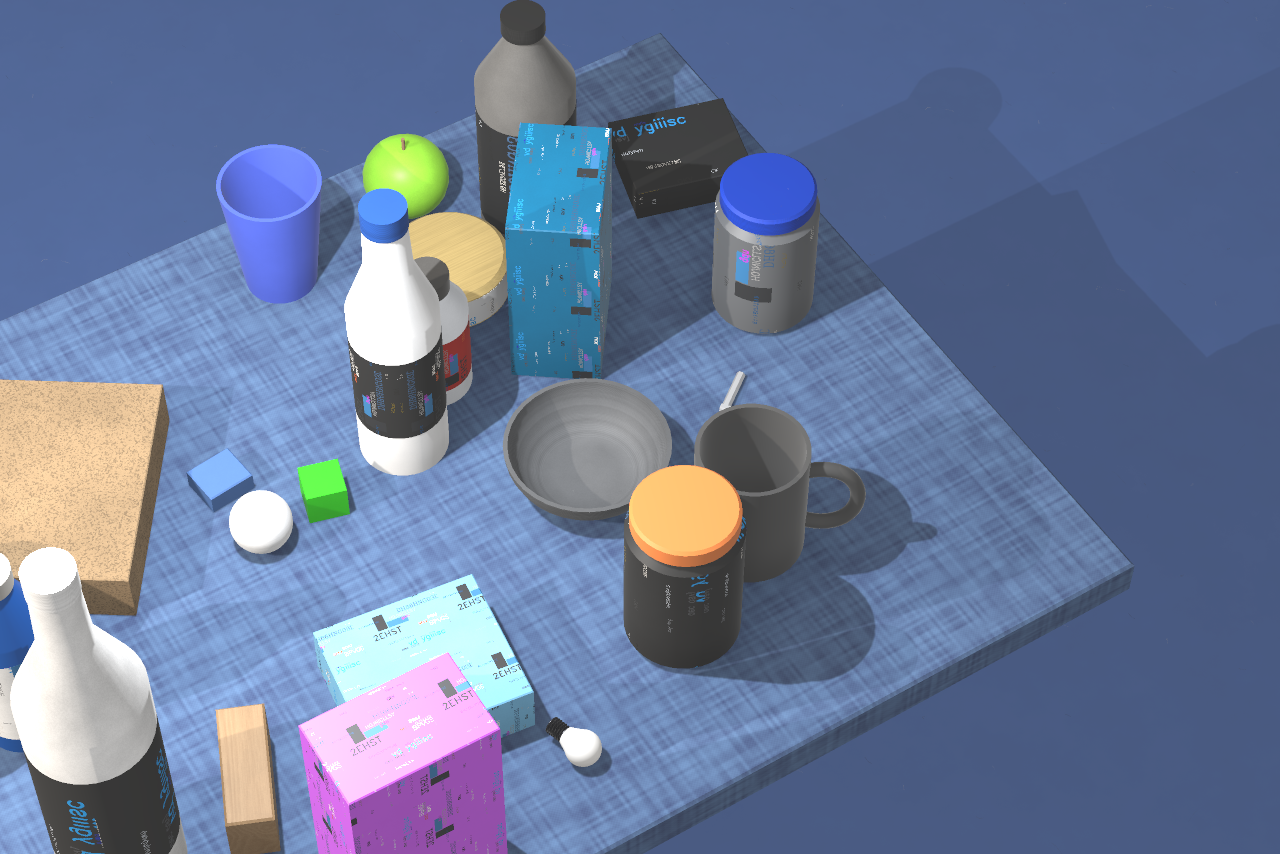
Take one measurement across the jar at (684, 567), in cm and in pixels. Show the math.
Actual size ≈ 7.2 cm
Endpoints: (624, 567), (743, 567)
Apparent size = 743 − 624 = 119 px
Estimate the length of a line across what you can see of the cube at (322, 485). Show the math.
Actual size ≈ 3.7 cm
Endpoints: (317, 463), (330, 518)
Apparent size = √((330 − 317)² + (518 − 463)²) = 57 px
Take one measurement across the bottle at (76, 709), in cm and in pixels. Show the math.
Actual size ≈ 7.4 cm
Endpoints: (16, 724), (151, 692)
Apparent size = √((151 − 16)² + (724 − 692)²) = 139 px
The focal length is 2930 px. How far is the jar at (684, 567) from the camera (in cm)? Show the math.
Distance from the camera = focal length × actual size ÷ apparent size = 2930 × 7.2 ÷ 119 = 177.3 cm
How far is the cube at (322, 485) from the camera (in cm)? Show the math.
Distance from the camera = focal length × actual size ÷ apparent size = 2930 × 3.7 ÷ 57 = 190.2 cm
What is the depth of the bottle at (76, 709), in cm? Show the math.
Distance from the camera = focal length × actual size ÷ apparent size = 2930 × 7.4 ÷ 139 = 156.0 cm
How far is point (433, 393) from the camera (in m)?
1.891
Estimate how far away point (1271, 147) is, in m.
2.977
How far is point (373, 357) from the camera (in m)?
1.847
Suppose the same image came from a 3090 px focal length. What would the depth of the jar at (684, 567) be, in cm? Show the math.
Distance from the camera = focal length × actual size ÷ apparent size = 3090 × 7.2 ÷ 119 = 187.0 cm
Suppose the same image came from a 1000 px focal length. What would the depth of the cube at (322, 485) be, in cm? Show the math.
Distance from the camera = focal length × actual size ÷ apparent size = 1000 × 3.7 ÷ 57 = 64.9 cm
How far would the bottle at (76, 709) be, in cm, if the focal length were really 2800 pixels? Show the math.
Distance from the camera = focal length × actual size ÷ apparent size = 2800 × 7.4 ÷ 139 = 149.1 cm
